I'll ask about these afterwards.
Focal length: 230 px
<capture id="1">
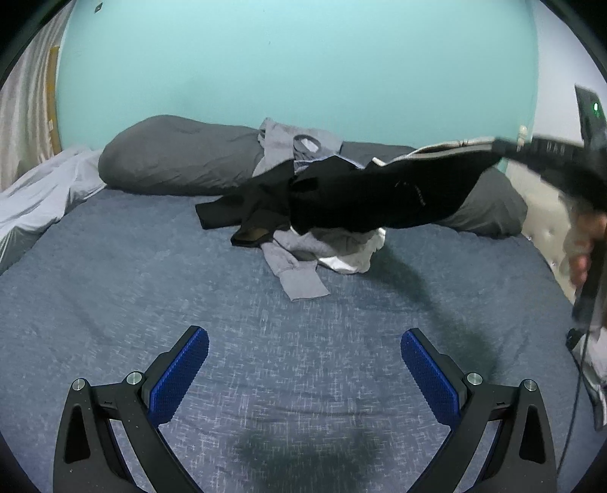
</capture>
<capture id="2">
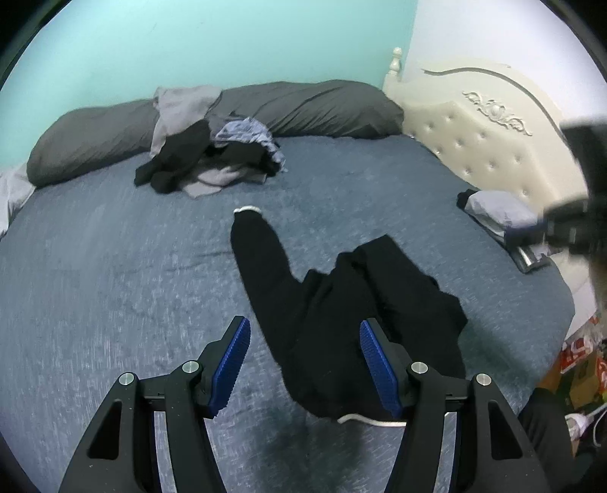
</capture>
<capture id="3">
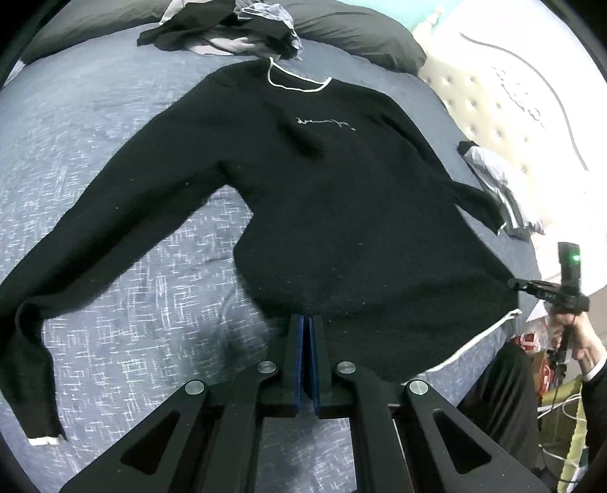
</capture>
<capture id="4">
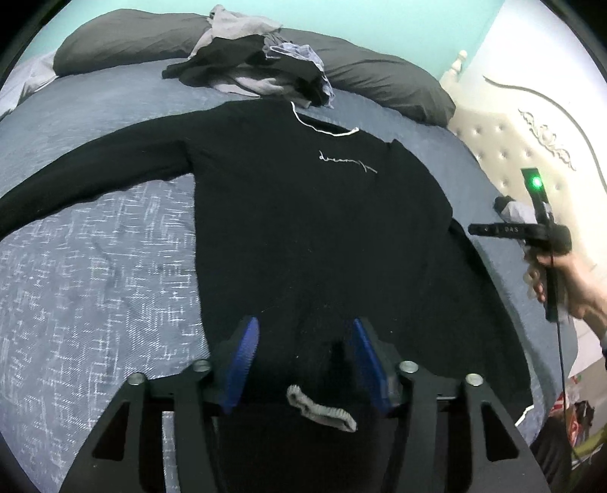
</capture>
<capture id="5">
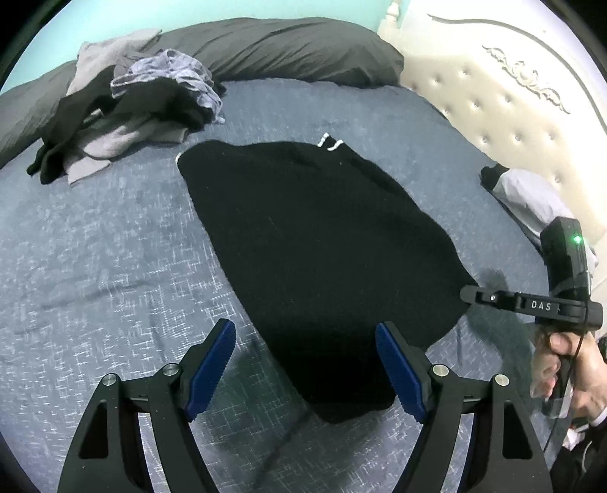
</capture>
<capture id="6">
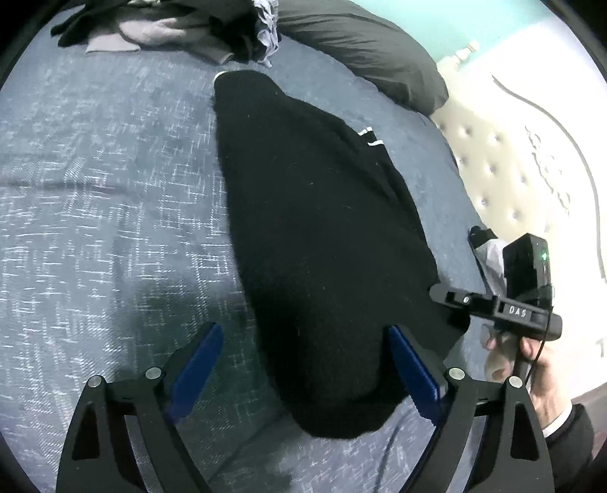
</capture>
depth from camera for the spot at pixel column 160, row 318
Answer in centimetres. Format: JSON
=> {"result_cm": 10.6}
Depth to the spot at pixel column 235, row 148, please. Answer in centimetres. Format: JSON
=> {"result_cm": 15.9}
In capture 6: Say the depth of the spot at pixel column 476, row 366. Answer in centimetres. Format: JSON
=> {"result_cm": 30.8}
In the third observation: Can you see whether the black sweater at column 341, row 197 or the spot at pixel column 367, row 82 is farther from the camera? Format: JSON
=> {"result": "spot at pixel column 367, row 82"}
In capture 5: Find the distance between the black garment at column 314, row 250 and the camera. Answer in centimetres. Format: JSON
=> {"result_cm": 20.1}
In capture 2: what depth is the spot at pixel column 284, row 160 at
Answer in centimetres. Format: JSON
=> {"result_cm": 71.5}
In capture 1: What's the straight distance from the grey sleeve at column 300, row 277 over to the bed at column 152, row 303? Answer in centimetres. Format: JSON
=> {"result_cm": 27.5}
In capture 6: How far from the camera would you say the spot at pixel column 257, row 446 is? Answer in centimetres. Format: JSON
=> {"result_cm": 10.8}
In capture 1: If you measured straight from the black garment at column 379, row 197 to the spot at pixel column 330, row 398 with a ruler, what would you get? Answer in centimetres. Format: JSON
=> {"result_cm": 28.4}
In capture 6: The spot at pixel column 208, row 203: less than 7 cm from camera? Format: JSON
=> {"result": false}
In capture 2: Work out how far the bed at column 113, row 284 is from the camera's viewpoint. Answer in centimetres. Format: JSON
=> {"result_cm": 30.7}
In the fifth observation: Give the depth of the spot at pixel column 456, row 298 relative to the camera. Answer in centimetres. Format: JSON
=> {"result_cm": 20.5}
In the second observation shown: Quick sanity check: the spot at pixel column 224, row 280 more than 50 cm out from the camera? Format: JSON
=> {"result": false}
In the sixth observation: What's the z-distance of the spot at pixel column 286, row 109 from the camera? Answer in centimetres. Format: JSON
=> {"result_cm": 17.9}
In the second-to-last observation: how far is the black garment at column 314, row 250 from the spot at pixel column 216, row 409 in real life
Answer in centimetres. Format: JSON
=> {"result_cm": 15.2}
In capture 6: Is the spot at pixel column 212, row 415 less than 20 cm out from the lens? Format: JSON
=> {"result": true}
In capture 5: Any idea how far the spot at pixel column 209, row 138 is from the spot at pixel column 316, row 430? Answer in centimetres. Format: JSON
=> {"result_cm": 40.4}
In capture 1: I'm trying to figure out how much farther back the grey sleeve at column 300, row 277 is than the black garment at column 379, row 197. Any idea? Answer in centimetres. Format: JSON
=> {"result_cm": 12.2}
